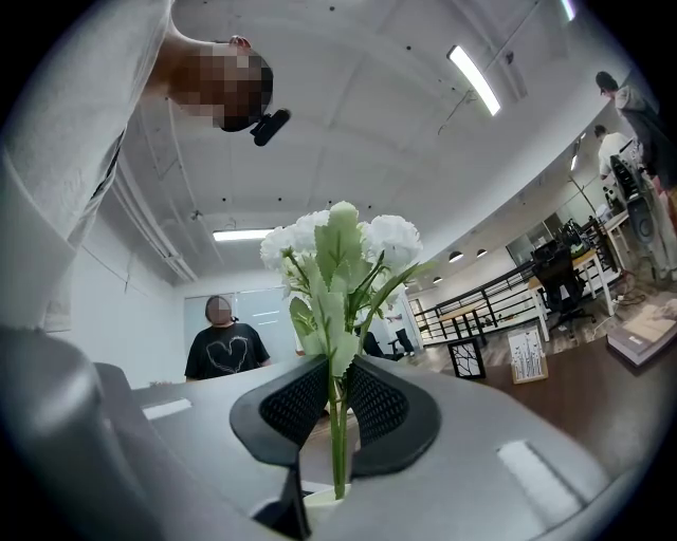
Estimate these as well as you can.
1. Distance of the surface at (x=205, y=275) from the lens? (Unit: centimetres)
The surface at (x=205, y=275) has a depth from the camera of 279.2 cm.
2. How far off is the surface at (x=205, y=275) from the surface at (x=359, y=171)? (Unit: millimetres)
Going straight from the surface at (x=359, y=171) to the surface at (x=205, y=275) covers 3727 mm.
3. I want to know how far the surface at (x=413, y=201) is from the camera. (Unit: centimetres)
The surface at (x=413, y=201) sits 366.9 cm from the camera.
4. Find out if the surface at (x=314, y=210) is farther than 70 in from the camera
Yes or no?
yes
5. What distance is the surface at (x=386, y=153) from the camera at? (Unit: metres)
The surface at (x=386, y=153) is at a depth of 2.433 m.
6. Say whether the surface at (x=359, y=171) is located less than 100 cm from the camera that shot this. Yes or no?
no
